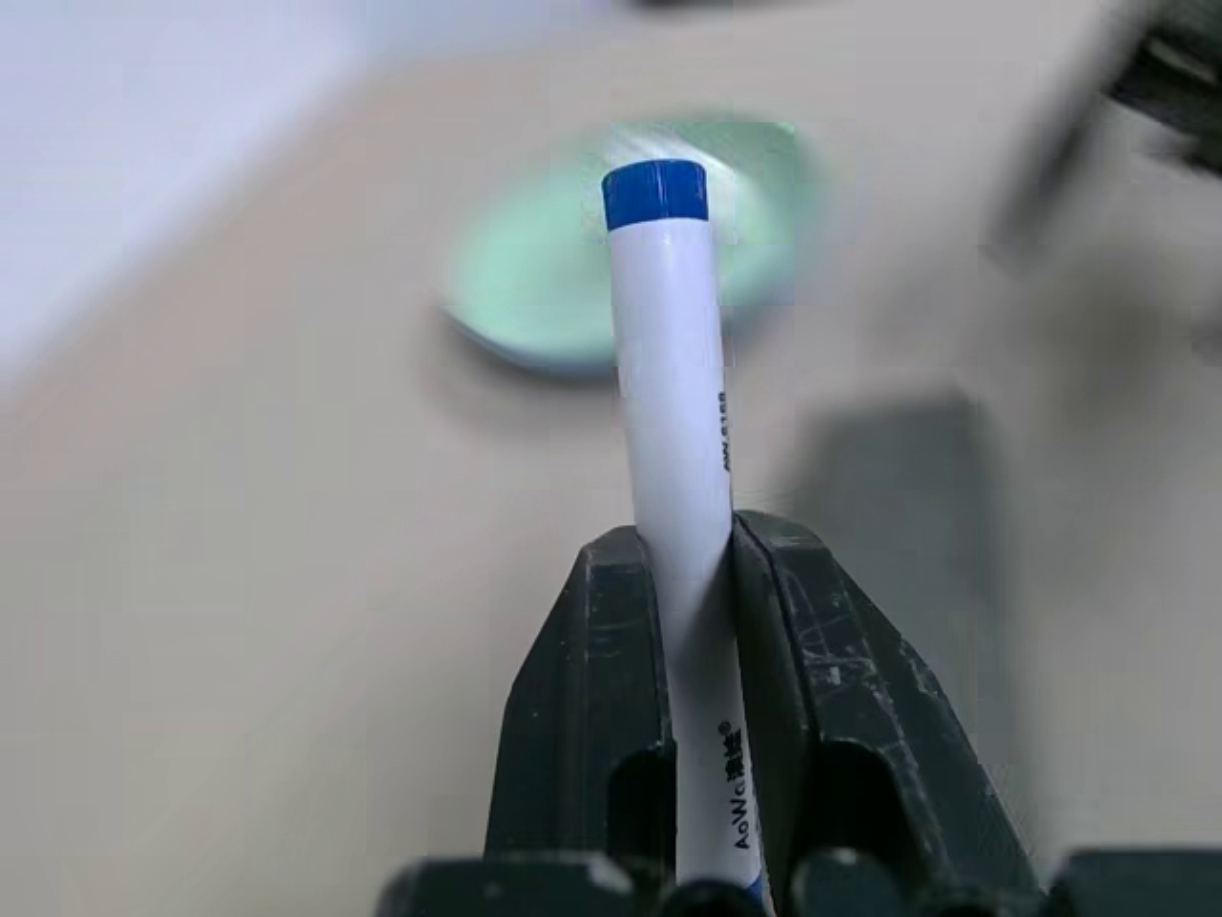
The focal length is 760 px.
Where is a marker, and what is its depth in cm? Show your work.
Location: (673, 438)
Endpoints: (638, 531), (731, 523)
Apparent size = sqrt((731 - 638)^2 + (531 - 523)^2) = 93 px
Real size: about 1.2 cm
Distance = focal length * real size / apparent size = 760 * 1.2 / 93 = 9.8 cm
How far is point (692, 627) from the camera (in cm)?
9.4
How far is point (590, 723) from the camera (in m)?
0.063
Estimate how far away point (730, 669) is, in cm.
9.5
